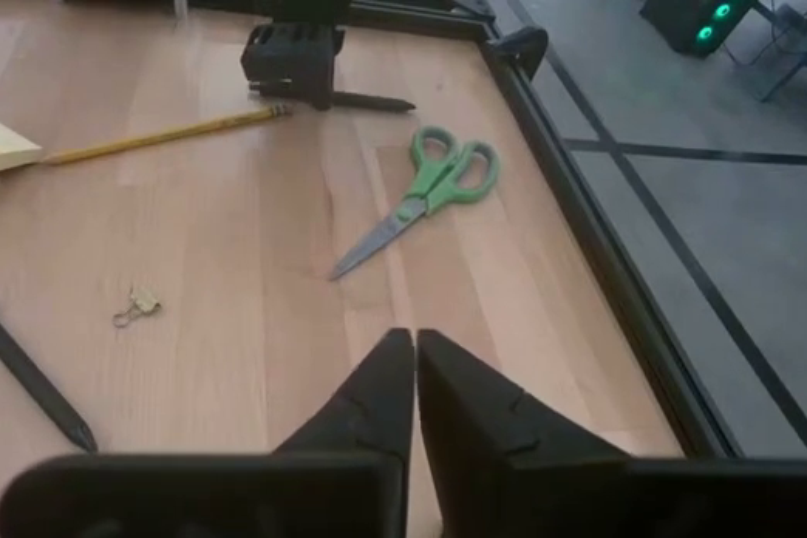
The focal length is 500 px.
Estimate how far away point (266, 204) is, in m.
0.348
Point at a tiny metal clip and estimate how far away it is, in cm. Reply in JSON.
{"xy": [144, 306], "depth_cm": 28.2}
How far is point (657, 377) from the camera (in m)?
0.315
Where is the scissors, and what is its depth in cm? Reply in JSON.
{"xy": [436, 190], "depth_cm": 37.9}
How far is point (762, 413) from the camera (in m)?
1.369
